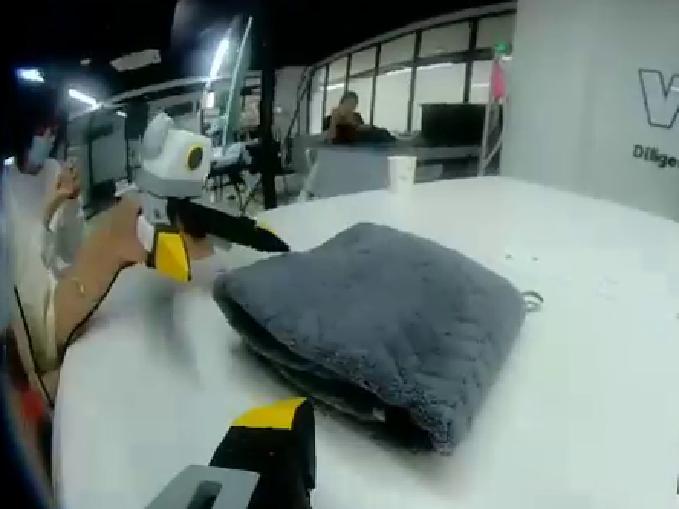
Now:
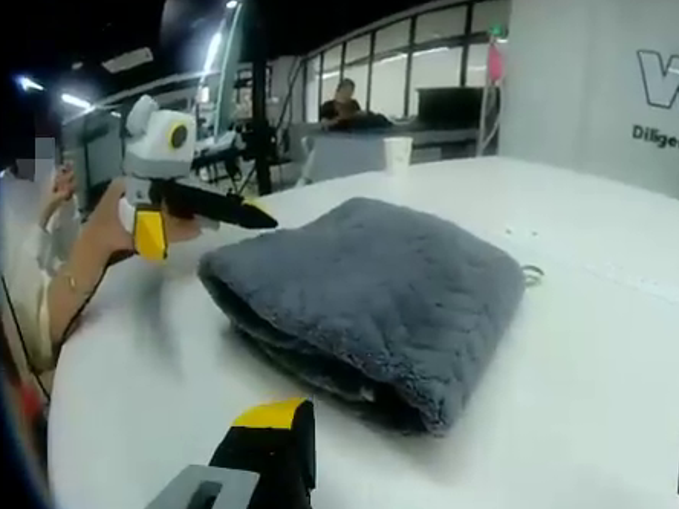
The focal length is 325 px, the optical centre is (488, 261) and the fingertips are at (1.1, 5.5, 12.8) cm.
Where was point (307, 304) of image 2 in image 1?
[324, 332]
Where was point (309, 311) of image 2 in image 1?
[327, 338]
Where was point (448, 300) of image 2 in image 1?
[456, 329]
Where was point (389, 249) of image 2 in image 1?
[396, 276]
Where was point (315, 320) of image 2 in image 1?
[334, 348]
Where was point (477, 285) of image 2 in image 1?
[482, 314]
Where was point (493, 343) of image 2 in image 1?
[496, 368]
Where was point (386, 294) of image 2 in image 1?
[396, 322]
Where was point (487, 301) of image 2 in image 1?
[490, 330]
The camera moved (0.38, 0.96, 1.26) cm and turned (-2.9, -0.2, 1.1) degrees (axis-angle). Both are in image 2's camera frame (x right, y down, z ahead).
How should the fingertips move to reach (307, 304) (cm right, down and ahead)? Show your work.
In image 1: (324, 332)
Lens distortion: too large to triangulate
Depth by eye ≈ 14.5 cm
Right of the camera ≈ -9.2 cm
Down from the camera ≈ 2.2 cm
Offset = (right, down, depth) − fingertips = (-9.2, 2.2, 14.5) − (1.1, 5.5, 12.8) = (-10.3, -3.3, 1.7) cm
Between the fingers? no
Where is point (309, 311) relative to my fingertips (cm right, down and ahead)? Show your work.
In image 1: (327, 338)
Lens distortion: too large to triangulate
Depth by eye ≈ 14.1 cm
Right of the camera ≈ -8.8 cm
Down from the camera ≈ 2.4 cm
Offset = (right, down, depth) − fingertips = (-8.8, 2.4, 14.1) − (1.1, 5.5, 12.8) = (-9.9, -3.1, 1.3) cm
Between the fingers? no
